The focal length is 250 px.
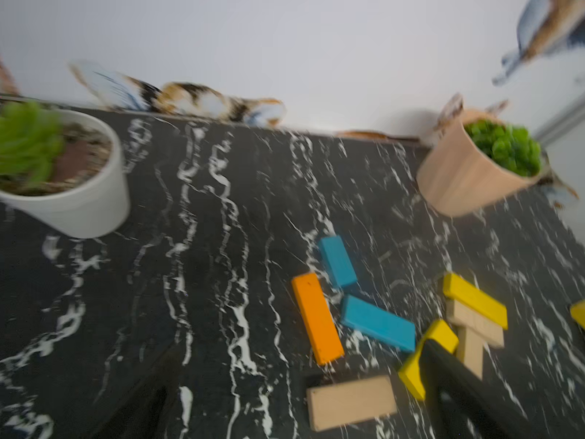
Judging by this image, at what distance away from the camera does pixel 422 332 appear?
0.311 metres

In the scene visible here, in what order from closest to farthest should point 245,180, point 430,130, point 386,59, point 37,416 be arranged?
point 37,416 → point 245,180 → point 386,59 → point 430,130

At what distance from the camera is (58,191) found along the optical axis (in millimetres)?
207

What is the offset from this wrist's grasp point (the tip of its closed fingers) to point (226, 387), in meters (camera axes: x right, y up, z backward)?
(-0.064, -0.098, -0.139)

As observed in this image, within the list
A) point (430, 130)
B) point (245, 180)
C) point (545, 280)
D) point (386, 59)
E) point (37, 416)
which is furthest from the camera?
point (430, 130)

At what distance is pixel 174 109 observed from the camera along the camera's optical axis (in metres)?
0.396

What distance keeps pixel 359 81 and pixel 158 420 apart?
44.9 cm

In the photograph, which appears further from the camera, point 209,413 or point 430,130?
point 430,130

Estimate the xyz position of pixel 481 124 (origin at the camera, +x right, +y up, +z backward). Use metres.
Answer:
(0.287, 0.135, -0.359)

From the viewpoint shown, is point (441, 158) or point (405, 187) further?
point (405, 187)

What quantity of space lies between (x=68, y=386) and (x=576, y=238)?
82.4 centimetres

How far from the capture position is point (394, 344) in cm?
28.5

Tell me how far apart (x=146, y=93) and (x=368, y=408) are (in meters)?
0.471

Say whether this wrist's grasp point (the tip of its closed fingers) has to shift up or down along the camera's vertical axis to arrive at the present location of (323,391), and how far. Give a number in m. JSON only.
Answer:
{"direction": "down", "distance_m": 0.107}

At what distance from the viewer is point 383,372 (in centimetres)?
27.8

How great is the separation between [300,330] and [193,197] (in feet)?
0.655

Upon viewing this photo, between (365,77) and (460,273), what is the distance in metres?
0.327

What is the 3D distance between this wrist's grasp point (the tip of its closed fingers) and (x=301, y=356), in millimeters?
189

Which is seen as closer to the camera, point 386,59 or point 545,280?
point 386,59

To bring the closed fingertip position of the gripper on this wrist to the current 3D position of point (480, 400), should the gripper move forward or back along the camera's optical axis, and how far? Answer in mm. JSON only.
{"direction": "back", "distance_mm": 29}

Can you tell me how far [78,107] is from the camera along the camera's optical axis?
366mm

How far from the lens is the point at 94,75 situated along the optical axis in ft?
1.109

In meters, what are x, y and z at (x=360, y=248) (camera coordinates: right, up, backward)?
(0.097, -0.038, -0.346)

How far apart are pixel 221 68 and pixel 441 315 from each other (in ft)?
1.466

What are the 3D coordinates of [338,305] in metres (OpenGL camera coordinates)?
(0.056, -0.098, -0.301)

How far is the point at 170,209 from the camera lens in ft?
0.994

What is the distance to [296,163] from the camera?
1.279ft
